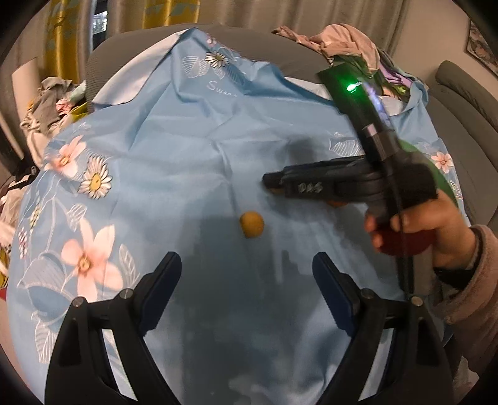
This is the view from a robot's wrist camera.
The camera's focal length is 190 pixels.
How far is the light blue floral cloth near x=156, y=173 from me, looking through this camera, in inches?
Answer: 7.5
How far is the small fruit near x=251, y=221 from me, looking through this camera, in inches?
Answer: 7.1
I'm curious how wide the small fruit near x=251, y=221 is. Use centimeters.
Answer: 2.2
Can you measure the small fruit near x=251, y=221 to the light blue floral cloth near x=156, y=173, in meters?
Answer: 0.116
